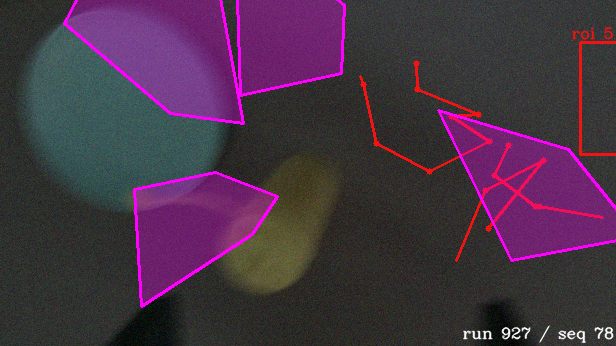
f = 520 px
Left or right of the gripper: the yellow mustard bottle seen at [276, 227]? Left
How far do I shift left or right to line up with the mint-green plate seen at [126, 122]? 22.9 centimetres to the left
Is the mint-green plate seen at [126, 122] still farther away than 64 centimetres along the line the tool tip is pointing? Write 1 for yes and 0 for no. 0
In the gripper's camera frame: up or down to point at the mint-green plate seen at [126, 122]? Up
